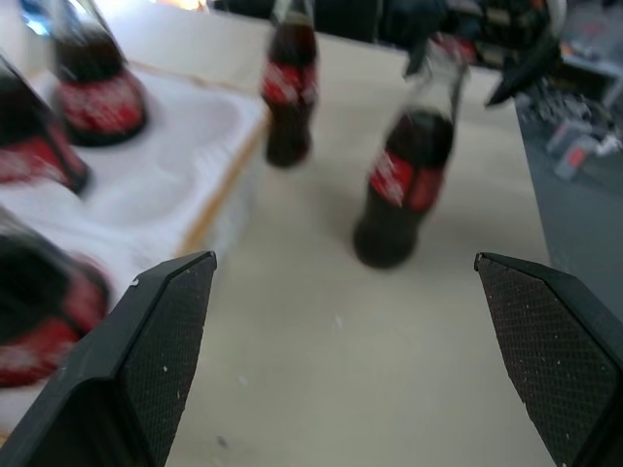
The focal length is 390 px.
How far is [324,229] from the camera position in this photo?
1.133 feet

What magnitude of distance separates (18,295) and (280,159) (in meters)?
0.276

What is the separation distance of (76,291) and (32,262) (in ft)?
0.078

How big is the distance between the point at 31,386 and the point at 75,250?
6.5 cm

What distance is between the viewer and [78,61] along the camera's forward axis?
248mm

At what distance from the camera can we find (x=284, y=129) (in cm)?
36.5

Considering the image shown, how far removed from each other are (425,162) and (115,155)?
0.714 feet

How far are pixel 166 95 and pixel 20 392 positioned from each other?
0.226m

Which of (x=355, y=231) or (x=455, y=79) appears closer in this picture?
(x=455, y=79)

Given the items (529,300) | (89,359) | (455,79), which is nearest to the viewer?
(89,359)

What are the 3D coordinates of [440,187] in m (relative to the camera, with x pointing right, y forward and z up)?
(0.093, 0.274, 0.035)

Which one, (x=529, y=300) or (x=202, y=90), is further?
(x=202, y=90)

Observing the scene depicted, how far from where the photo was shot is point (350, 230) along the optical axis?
348mm

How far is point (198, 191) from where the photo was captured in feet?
0.736

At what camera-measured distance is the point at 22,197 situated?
209 millimetres

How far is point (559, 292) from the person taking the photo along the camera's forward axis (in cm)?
7.1

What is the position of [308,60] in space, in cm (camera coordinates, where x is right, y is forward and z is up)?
(-0.2, 32.8, 15.0)

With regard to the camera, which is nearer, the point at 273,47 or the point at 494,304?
the point at 494,304

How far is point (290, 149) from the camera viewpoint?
0.382m

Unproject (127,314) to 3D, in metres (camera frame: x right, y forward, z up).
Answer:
(-0.031, 0.066, -0.013)

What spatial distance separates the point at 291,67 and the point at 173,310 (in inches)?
11.75

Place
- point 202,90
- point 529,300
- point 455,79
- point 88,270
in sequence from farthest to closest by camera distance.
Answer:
1. point 202,90
2. point 455,79
3. point 88,270
4. point 529,300

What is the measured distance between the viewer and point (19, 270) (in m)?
0.141
